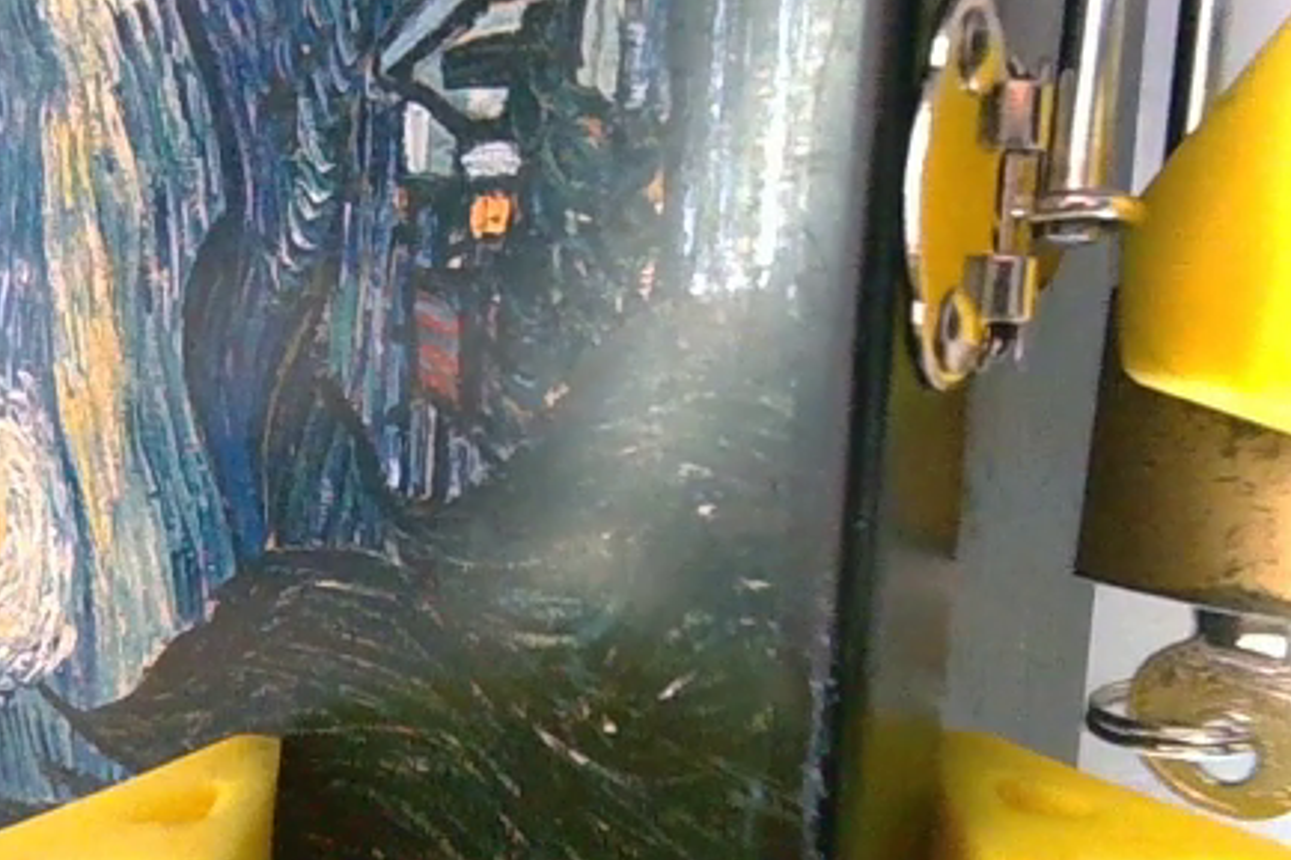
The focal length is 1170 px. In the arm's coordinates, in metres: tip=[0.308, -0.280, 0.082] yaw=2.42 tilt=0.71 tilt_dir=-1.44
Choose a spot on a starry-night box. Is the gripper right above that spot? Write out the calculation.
Starry-night box: pixel (236, 257)
Where the gripper would land: (610, 808)
Gap right in the picture: about -0.018 m
Gap up in the picture: about 0.044 m
Picture right, in the arm's axes = (cos(yaw), sin(yaw)) = (cos(2.42), sin(2.42)) = (-0.751, 0.661)
Picture up, in the arm's axes = (-sin(yaw), cos(yaw)) = (-0.661, -0.751)
Move = gap right * picture right + gap up * picture up = -0.018 * (-0.751, 0.661) + 0.044 * (-0.661, -0.751) = (-0.016, -0.045) m
Goal = tip + move = (0.308, -0.280) + (-0.016, -0.045) = (0.292, -0.325) m
Length of the move = sqrt((-0.016)^2 + (-0.045)^2) = 0.048 m
Lined up (within 0.02 m)? 0.048 >= 0.02, so no
